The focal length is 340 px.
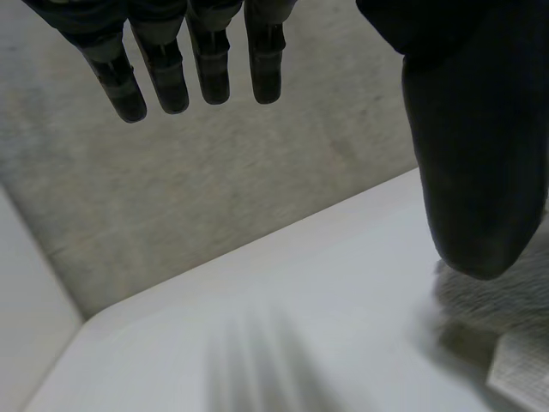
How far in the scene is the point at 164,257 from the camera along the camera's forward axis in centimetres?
65.7

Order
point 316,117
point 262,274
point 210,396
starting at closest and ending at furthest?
point 210,396 → point 262,274 → point 316,117

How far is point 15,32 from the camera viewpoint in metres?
0.55

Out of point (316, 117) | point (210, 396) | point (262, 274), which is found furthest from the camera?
point (316, 117)

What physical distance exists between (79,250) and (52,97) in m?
0.28

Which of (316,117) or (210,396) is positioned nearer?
(210,396)

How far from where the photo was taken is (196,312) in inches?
18.46

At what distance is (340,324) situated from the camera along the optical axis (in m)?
0.32

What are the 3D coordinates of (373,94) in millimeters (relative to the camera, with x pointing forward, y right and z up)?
(682, 200, 232)

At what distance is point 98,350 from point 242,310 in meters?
0.23

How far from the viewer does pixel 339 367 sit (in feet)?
0.89

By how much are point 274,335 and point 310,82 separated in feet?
1.61

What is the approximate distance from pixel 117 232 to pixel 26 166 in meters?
0.19

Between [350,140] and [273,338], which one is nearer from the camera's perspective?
[273,338]

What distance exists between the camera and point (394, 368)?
0.25 metres

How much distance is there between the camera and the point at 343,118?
67.8 cm

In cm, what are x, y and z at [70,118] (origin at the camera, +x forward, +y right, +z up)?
(58.4, -35.8, 15.9)

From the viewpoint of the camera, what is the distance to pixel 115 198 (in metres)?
0.62

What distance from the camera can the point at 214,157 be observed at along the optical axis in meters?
0.64

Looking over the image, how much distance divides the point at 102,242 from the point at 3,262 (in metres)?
0.15

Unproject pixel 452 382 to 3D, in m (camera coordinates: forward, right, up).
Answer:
(0.222, 0.118, -0.116)

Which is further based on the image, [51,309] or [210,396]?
[51,309]

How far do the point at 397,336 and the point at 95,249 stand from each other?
1.849 ft
